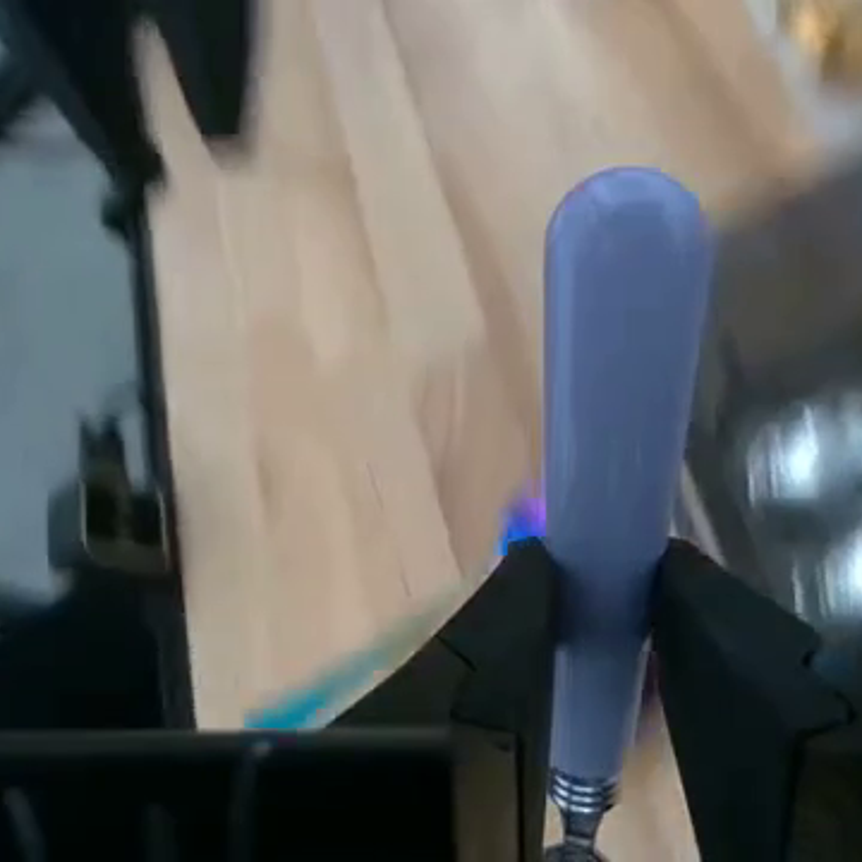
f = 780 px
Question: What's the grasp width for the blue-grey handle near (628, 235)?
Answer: Probably around 16 mm.

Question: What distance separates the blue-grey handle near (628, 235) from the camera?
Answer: Its depth is about 78 mm.

